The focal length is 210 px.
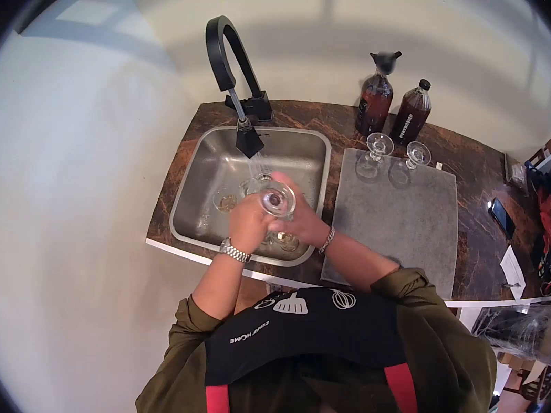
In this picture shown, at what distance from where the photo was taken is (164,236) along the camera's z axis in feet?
2.042

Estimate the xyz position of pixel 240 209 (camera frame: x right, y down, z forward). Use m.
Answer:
(-0.064, 0.005, 0.380)

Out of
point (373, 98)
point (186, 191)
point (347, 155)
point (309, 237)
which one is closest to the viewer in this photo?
point (309, 237)

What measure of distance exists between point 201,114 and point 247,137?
1.543ft

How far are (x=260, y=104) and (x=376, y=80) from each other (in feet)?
1.304

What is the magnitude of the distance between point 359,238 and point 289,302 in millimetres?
300

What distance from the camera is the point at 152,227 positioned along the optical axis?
648mm

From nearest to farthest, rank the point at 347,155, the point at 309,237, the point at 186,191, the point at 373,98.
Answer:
the point at 309,237
the point at 373,98
the point at 347,155
the point at 186,191

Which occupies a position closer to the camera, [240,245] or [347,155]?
[240,245]

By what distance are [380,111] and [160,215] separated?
0.771 m

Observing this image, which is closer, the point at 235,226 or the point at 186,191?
the point at 235,226

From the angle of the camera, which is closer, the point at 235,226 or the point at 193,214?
the point at 235,226

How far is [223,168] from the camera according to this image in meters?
0.843

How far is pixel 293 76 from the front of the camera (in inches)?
22.86

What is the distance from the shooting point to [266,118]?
68.5cm

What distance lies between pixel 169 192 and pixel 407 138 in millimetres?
798

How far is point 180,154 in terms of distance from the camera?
0.722 meters

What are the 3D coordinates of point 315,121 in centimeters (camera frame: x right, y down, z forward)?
(13.2, -28.5, 65.8)

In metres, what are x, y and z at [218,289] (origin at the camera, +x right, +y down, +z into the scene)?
(-0.098, 0.141, 0.333)

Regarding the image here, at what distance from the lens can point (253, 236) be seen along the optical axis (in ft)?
1.206

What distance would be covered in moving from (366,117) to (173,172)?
2.184 ft

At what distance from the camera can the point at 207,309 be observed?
0.326m

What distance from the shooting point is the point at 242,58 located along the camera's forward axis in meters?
0.440
